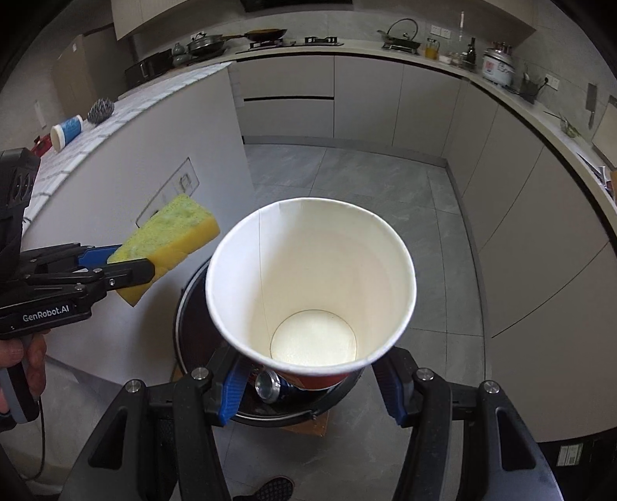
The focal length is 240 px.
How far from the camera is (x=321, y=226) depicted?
10.4cm

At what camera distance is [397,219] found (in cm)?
124.7

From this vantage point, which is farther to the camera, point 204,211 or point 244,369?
point 204,211

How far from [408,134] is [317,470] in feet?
6.367

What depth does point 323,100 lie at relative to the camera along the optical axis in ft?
4.597

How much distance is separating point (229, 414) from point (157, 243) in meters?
0.149

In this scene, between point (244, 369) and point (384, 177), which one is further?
point (384, 177)

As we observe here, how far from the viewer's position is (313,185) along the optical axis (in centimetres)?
145.5

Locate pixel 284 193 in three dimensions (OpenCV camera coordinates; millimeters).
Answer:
(-145, -346, 1422)

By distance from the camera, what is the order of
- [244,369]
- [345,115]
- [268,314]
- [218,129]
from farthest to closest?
[345,115] > [218,129] > [268,314] > [244,369]

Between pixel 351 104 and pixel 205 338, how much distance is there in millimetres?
1600

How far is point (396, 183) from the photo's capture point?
143.4 centimetres

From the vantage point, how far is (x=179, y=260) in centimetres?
17.3

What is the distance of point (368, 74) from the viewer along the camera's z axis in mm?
1166

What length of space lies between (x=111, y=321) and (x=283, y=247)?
14.45 inches

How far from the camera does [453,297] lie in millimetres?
951

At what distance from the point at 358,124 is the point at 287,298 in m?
1.684

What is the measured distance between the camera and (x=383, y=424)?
26.93 inches

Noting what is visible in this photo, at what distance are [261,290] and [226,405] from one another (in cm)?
5.7

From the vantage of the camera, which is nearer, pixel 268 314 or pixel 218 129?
pixel 268 314

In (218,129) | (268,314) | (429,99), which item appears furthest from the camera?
(429,99)

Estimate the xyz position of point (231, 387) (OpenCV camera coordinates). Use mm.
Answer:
(-27, 48, 72)

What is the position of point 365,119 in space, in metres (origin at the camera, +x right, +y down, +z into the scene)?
(0.390, -0.906, 1.448)
